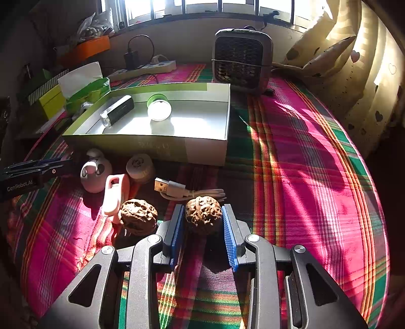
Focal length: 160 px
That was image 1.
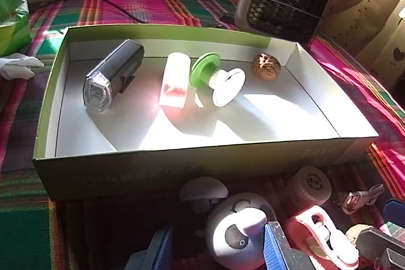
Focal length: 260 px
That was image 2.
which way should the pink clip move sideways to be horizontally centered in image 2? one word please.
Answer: Left.
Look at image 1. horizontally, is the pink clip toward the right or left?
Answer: Left.
